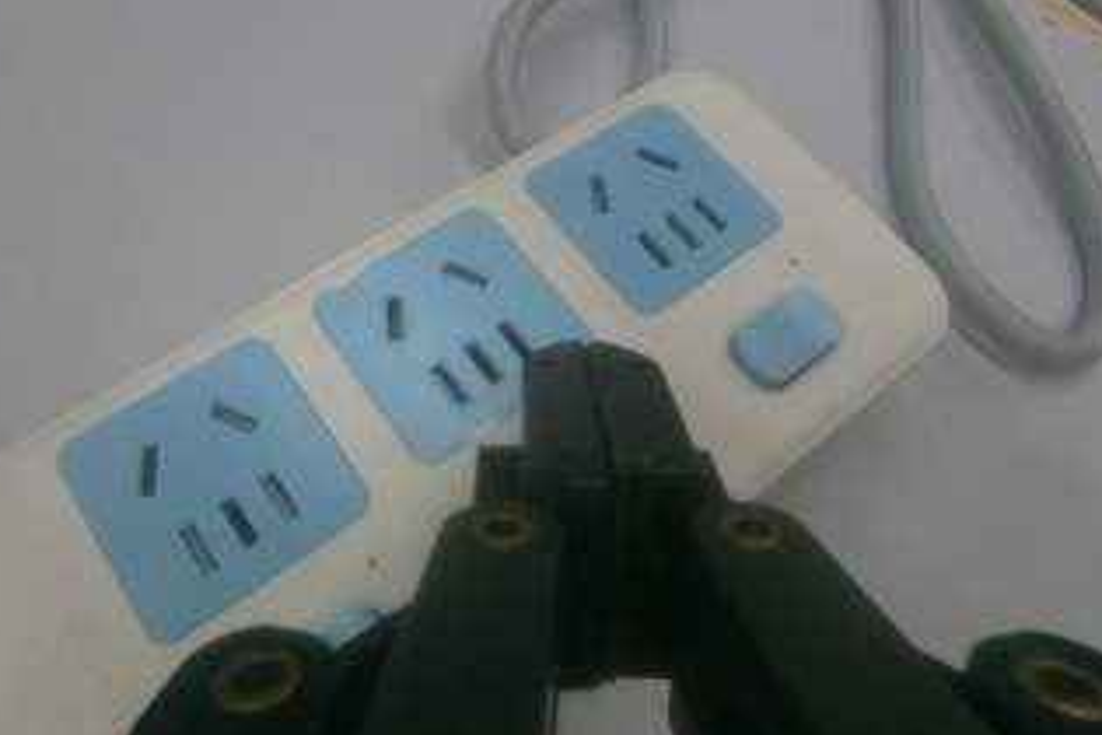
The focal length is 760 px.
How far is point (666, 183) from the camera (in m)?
0.13
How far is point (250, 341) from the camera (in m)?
0.12
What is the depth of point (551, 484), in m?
0.08
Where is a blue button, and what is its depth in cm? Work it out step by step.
Position in the image: (788, 337)
Edges: (763, 309), (809, 367)
Apparent span = sqrt((809 - 763)^2 + (367 - 309)^2) = 74 px
True span: about 1.2 cm
Distance = focal length * true span / apparent span = 760 * 1.2 / 74 = 12.3 cm
